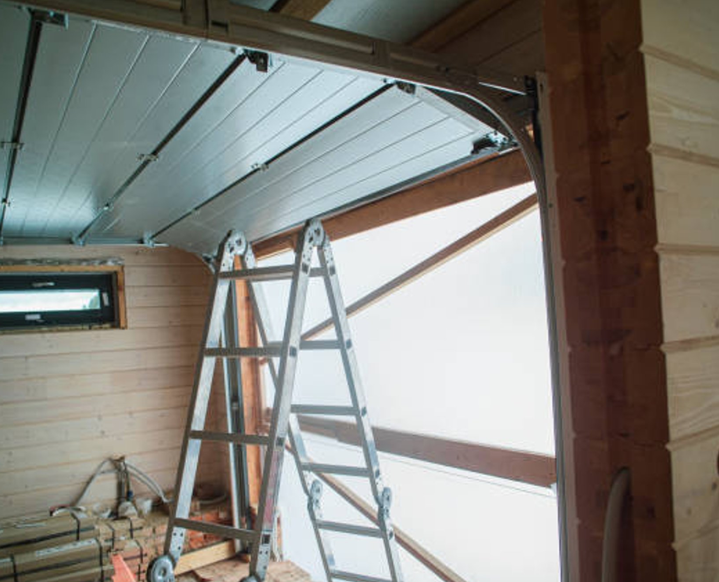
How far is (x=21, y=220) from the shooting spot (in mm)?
3323

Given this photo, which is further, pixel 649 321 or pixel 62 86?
pixel 62 86

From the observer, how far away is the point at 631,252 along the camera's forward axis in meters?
0.97

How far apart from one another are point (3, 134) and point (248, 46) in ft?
4.00

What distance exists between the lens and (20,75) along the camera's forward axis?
1469 millimetres

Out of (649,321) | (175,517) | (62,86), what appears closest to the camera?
(649,321)

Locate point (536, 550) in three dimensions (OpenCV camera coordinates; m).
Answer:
(0.72, 1.06, 2.26)

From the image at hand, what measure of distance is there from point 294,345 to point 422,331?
948mm

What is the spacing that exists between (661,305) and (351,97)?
111cm

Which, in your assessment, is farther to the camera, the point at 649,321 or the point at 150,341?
the point at 150,341

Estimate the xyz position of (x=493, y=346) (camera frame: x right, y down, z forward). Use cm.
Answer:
(58, 24, 242)

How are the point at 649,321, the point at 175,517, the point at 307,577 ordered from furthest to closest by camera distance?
the point at 307,577
the point at 175,517
the point at 649,321

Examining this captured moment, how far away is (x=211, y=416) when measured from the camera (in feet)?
15.5

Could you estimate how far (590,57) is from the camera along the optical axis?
1.04 m

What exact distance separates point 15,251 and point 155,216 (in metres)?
1.41

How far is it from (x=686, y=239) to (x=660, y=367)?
233mm

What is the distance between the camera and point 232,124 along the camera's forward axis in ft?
6.09

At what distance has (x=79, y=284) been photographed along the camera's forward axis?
165 inches

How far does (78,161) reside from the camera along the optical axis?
2.21 m

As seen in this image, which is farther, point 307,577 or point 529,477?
point 307,577

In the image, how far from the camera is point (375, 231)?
10.4 ft

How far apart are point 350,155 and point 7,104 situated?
46.6 inches

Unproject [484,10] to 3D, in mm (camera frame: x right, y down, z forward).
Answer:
(325, -734, 1480)
